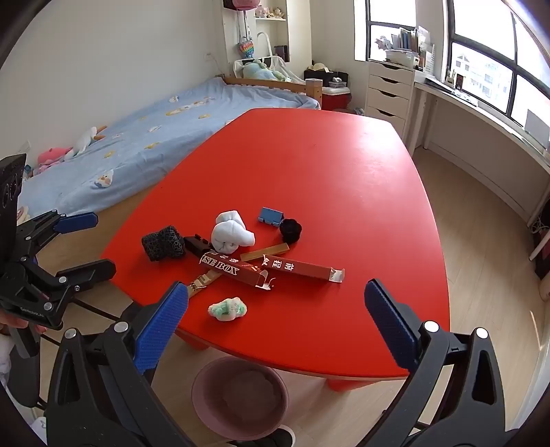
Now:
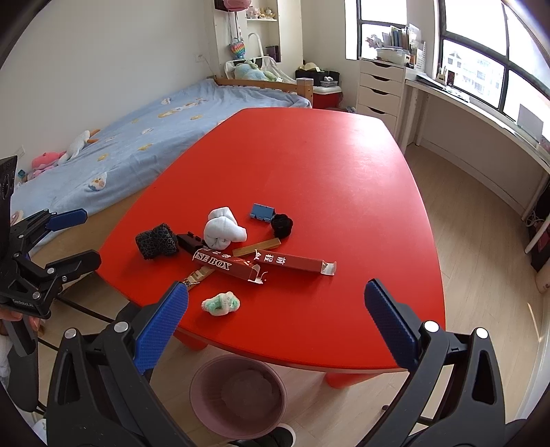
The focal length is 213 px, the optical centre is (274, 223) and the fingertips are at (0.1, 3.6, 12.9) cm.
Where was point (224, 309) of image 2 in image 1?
[231, 315]
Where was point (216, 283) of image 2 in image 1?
[223, 287]
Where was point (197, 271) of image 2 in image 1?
[204, 275]
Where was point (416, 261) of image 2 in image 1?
[423, 267]
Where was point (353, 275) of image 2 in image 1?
[361, 282]
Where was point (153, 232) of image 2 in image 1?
[159, 234]
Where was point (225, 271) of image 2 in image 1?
[232, 276]
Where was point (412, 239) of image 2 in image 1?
[420, 245]
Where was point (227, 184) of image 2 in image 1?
[235, 187]
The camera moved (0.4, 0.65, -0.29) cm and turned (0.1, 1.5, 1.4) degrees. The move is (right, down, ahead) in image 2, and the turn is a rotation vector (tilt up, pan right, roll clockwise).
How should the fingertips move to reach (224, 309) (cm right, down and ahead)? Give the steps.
In image 1: (231, 315)
Lens distortion: small
With the camera's turn undone = (231, 315) rotated by (-0.1, -1.5, -1.4) degrees = (227, 317)
Shift in y = 317 - 309 = 8 px, too small to triangulate
Depth by eye ≈ 19.0 cm
Right of the camera ≈ -4.8 cm
Down from the camera ≈ 8.4 cm
From the fingertips = (right, down, depth) - fingertips = (-4.8, 8.4, 19.0) - (0.1, 3.6, 12.9) = (-4.9, 4.8, 6.1) cm
Between the fingers? no
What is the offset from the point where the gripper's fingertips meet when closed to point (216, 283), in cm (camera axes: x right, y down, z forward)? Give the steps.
In image 1: (223, 287)
Lens distortion: small
With the camera's turn undone = (223, 287) rotated by (-0.1, -1.5, -1.4) degrees = (219, 289)
Shift in y = 289 - 283 = 6 px, too small to triangulate
Depth by eye ≈ 23.0 cm
Right of the camera ≈ -6.6 cm
Down from the camera ≈ 6.9 cm
From the fingertips = (right, down, depth) - fingertips = (-6.6, 6.9, 23.0) - (0.1, 3.6, 12.9) = (-6.7, 3.3, 10.1) cm
Between the fingers? no
